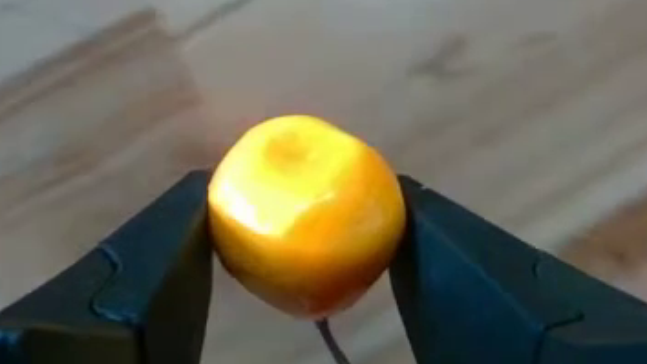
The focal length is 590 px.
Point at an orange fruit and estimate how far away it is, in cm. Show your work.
Location: (306, 213)
Edges: (222, 160), (384, 268)
Span in pixels = sqrt((384 - 222)^2 + (268 - 160)^2) = 195 px
Physical span: about 3.0 cm
Depth = focal length * physical span / span in pixels = 590 * 3.0 / 195 = 9.1 cm
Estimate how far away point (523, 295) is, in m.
0.062
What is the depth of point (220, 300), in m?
0.126
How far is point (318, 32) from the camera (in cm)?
12.3
